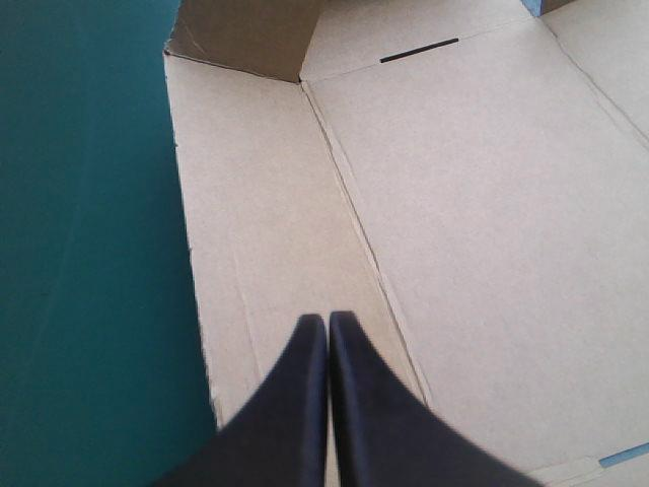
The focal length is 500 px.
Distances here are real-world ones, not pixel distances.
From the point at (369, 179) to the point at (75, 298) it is 7.3 inches.
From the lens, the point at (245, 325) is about 8.5 inches away.
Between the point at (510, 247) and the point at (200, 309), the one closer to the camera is the point at (200, 309).
